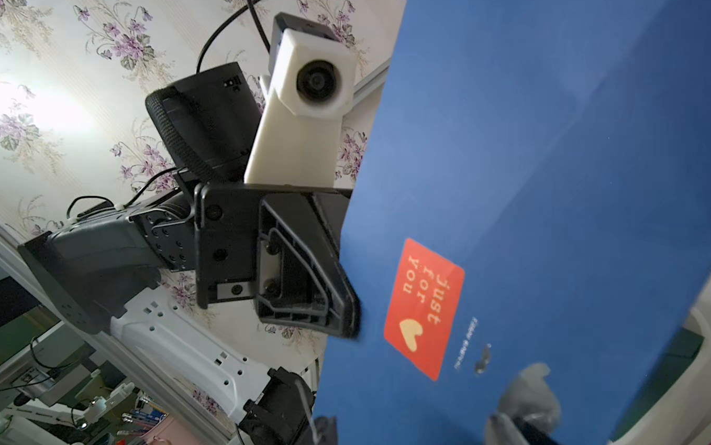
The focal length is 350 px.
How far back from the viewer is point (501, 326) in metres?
0.094

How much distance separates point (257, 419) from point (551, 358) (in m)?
0.463

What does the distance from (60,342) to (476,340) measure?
104.2 centimetres

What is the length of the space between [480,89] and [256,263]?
15.2 centimetres

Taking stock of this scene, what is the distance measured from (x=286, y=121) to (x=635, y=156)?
0.162 metres

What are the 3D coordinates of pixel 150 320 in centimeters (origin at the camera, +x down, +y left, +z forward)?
(11.2, 24.4, 46.2)

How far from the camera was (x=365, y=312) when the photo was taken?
0.480ft

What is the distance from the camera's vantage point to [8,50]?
71.2 centimetres

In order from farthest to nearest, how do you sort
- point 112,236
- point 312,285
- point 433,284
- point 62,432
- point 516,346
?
point 62,432, point 112,236, point 312,285, point 433,284, point 516,346

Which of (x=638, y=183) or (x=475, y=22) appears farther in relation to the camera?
(x=475, y=22)

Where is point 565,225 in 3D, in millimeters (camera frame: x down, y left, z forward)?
(1, -50, 78)

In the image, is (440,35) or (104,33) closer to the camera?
(440,35)

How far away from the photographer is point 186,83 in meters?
0.243

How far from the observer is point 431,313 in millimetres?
116

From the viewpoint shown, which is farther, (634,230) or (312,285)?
(312,285)

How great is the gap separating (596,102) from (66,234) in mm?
472

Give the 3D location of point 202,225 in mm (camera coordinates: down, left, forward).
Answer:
(2, 77, 193)

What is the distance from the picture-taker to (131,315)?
0.458 m

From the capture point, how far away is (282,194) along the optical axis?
0.193m

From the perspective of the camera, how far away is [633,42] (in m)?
0.064

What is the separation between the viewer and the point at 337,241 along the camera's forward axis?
172mm

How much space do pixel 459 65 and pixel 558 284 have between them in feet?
0.208

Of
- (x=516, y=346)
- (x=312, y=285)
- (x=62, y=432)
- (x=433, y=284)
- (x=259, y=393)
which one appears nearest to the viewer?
(x=516, y=346)
